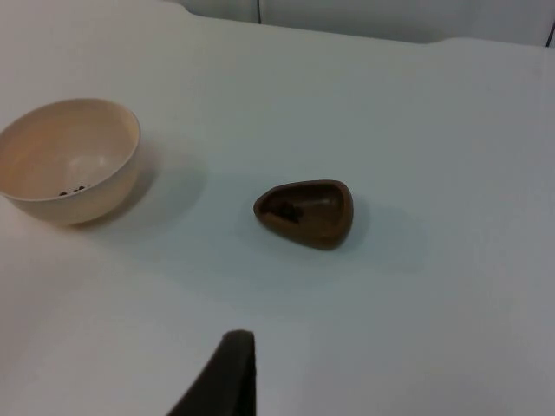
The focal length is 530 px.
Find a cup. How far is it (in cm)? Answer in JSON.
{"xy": [324, 212], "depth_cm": 50.8}
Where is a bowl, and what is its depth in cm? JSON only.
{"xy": [53, 147], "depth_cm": 56.3}
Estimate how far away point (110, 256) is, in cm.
50.1
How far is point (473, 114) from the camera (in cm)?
60.9
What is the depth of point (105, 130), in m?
0.567
